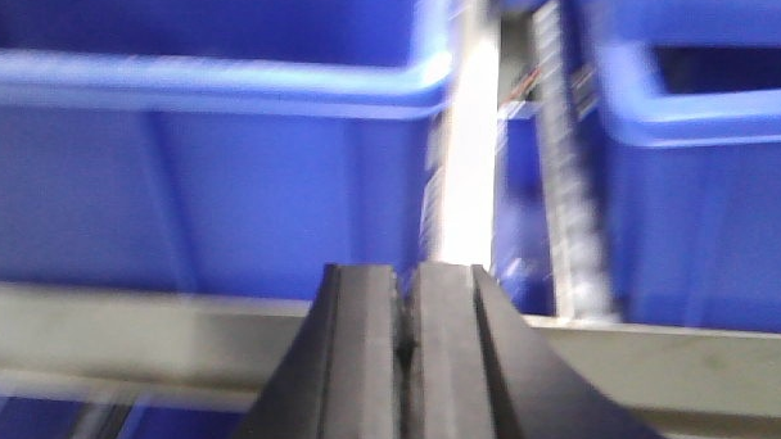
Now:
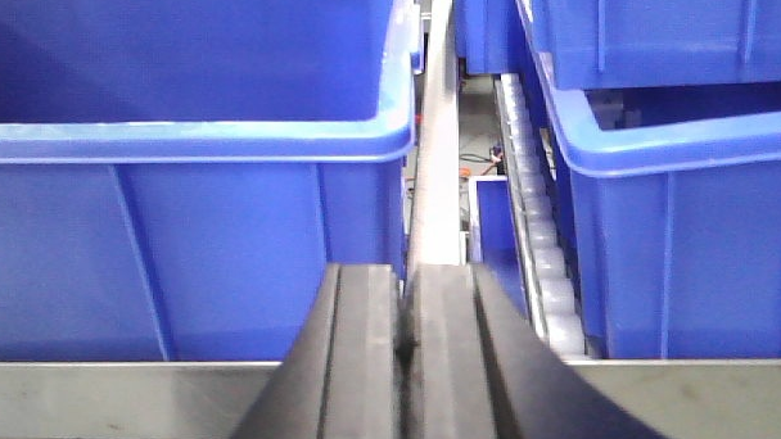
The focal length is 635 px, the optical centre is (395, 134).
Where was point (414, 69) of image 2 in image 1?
[451, 14]
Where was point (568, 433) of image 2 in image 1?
on the gripper
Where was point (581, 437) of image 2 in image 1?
on the gripper
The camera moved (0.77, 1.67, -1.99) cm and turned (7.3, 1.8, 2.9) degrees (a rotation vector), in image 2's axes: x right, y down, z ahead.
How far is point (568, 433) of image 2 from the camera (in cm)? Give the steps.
Same point in image 1: it moves with the camera, so can't triangulate
Estimated depth ≈ 6.8 cm
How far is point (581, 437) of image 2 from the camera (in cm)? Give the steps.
Same point in image 1: it moves with the camera, so can't triangulate
Estimated depth ≈ 6.7 cm
